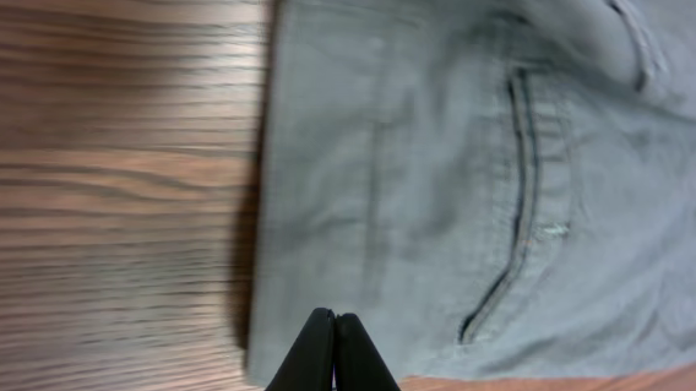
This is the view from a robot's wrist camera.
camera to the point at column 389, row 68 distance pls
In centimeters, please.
About 15.1 cm.
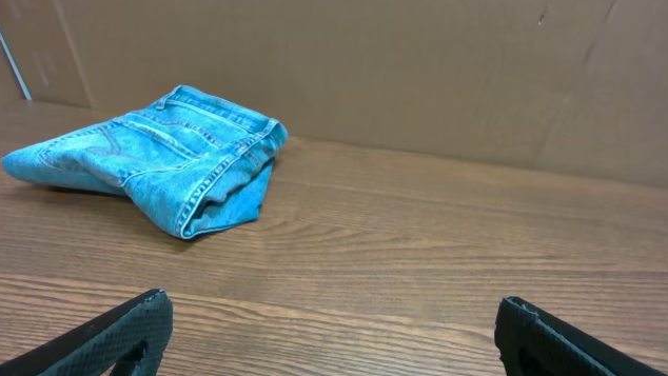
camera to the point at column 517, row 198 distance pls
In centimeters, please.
About 52.4 cm.
